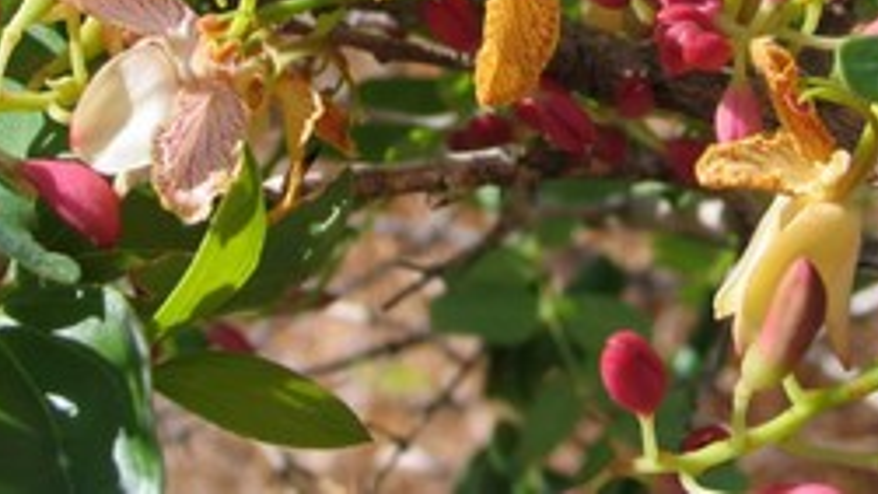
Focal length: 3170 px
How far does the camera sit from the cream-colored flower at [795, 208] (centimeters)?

26.7 cm from the camera.

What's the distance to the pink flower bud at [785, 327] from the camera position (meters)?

Looks like 0.257 m.

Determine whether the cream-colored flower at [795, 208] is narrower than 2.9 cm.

yes

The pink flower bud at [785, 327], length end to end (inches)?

Estimated 0.4 in.

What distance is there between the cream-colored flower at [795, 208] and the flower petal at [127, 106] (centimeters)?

Around 5.8 cm, point to point.

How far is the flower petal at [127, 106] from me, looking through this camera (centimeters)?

About 27.2 cm.

